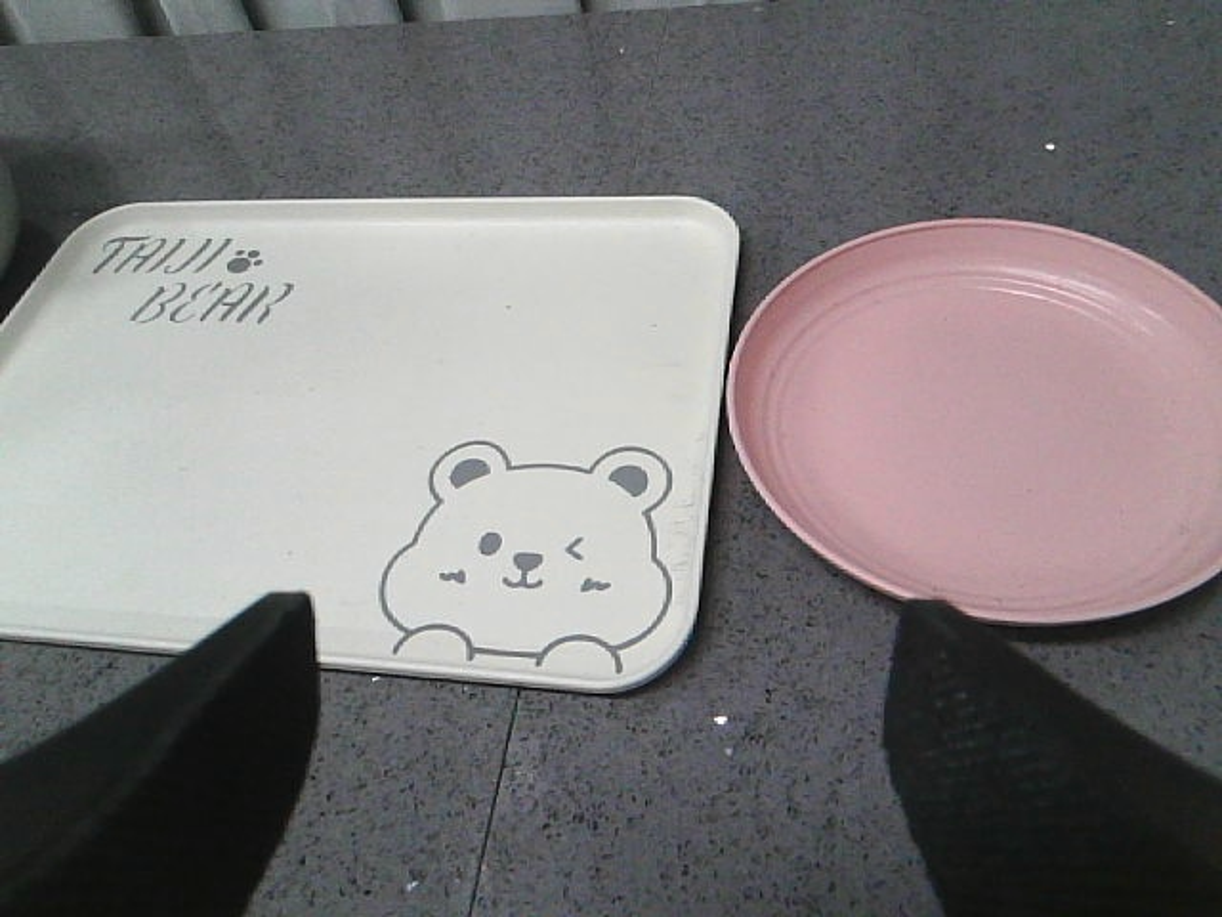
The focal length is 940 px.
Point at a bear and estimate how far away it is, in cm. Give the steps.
Location: (531, 562)
Edges: (409, 540), (662, 563)
Size in pixels = √((662 - 409)² + (563 - 540)²) = 254 px
Actual size ≈ 10.5 cm
Depth = focal length × actual size / size in pixels = 940 × 10.5 / 254 = 38.9 cm
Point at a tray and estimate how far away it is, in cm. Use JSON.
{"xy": [430, 415], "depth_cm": 43.0}
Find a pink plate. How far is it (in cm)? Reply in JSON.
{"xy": [978, 402], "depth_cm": 39.0}
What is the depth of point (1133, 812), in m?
0.073
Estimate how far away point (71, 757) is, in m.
0.078
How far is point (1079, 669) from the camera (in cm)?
31.8
